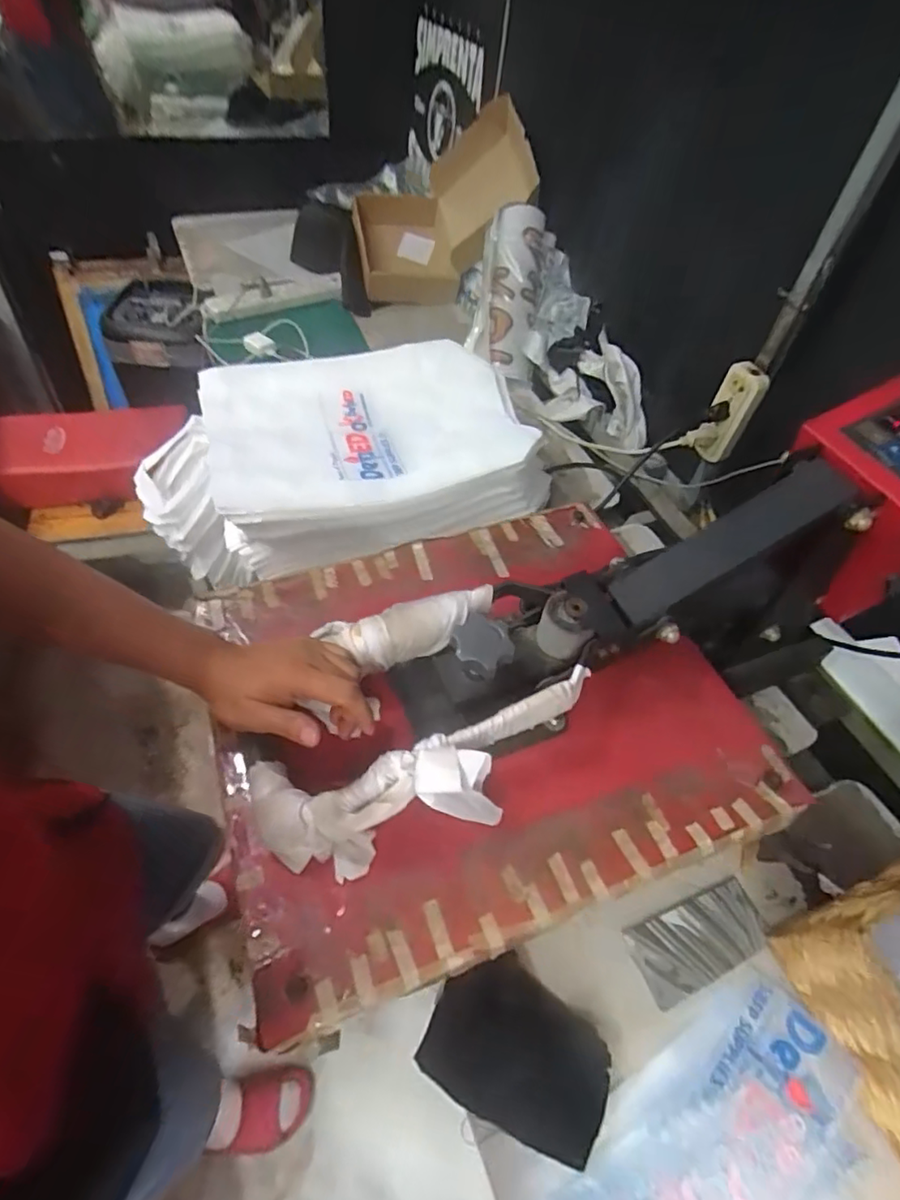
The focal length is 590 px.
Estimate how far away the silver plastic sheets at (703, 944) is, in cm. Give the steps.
Opposite edges: (641, 974), (758, 911)
Actual size ≈ 13.3 cm
Size in pixels = √((758 − 641)² + (974 − 911)²) = 133 px
Distance from the camera = focal length × actual size / size in pixels = 590 × 13.3 / 133 = 59.0 cm
